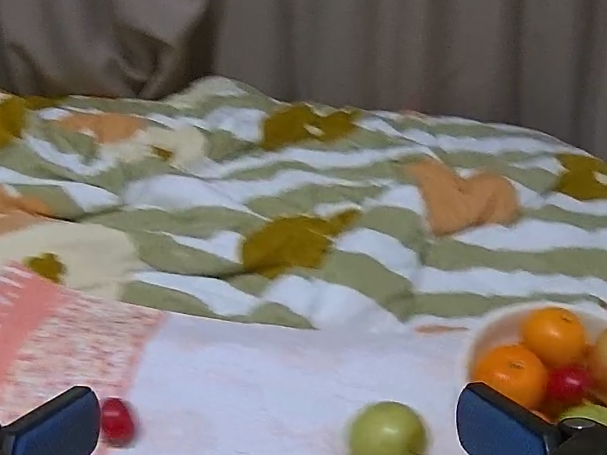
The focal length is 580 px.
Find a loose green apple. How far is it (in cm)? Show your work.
Position in the image: (388, 440)
Opposite edges: (346, 445), (428, 445)
Size in pixels = 428 - 346 = 82 px
Real size ≈ 5.4 cm
Distance = focal length * real size / size in pixels = 580 * 5.4 / 82 = 38.2 cm
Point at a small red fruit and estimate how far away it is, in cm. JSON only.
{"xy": [118, 420], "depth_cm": 38.8}
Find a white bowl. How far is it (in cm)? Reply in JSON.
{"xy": [479, 340], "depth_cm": 44.0}
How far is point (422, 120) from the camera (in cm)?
134.0
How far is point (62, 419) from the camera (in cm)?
12.2
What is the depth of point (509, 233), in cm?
95.4
